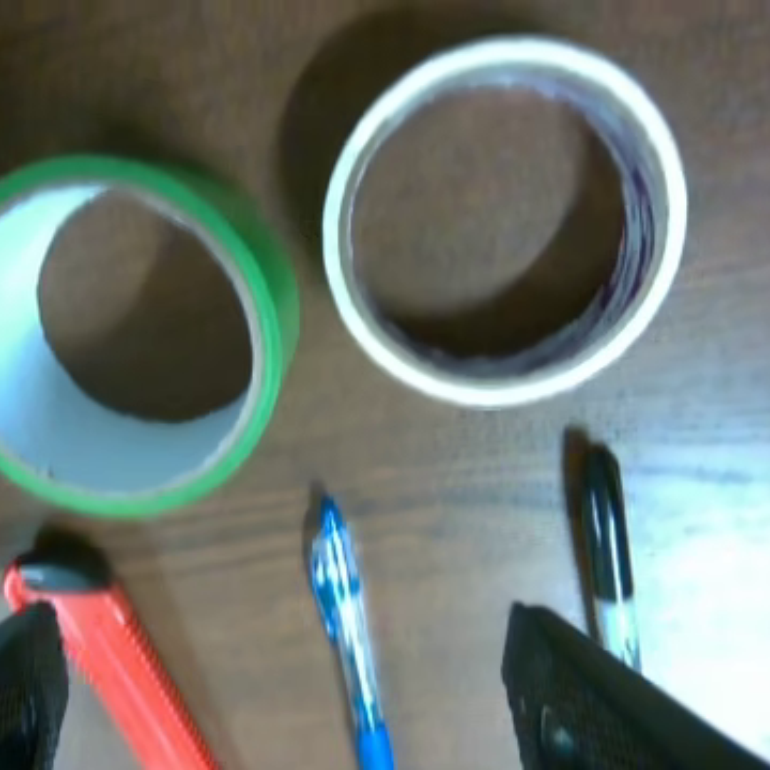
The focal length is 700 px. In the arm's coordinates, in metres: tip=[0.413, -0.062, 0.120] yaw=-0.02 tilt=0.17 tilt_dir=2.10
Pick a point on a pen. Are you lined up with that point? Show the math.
Pen: pixel (334, 578)
Spot straight below the gripper: (327, 379)
Error right in the picture ≈ 0.004 m
Error up in the picture ≈ -0.067 m
Picture right, in the arm's axes = (cos(yaw), sin(yaw)) = (cos(-0.02), sin(-0.02)) = (1.000, -0.020)
Picture up, in the arm's axes = (-sin(yaw), cos(yaw)) = (0.020, 1.000)
Move = error right · picture right + error up · picture up = 0.004 · (1.000, -0.020) + (-0.067) · (0.020, 1.000) = (0.003, -0.067) m
Target = tip + move = (0.413, -0.062) + (0.003, -0.067) = (0.416, -0.129) m
Distance to move = √(0.003² + (-0.067)²) = 0.067 m
Lined up (within 0.02 m)? 0.067 ≥ 0.02, so no
